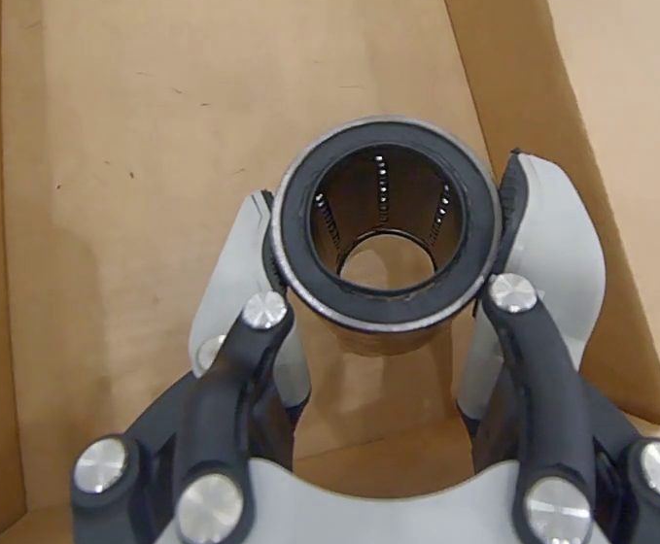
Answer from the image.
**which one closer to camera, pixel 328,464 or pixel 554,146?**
Pixel 554,146.

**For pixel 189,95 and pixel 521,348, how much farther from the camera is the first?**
12.4 centimeters.

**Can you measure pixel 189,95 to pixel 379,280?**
11.4 centimeters.

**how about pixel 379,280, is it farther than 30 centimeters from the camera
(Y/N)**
N.

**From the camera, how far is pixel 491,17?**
16.9 centimeters.

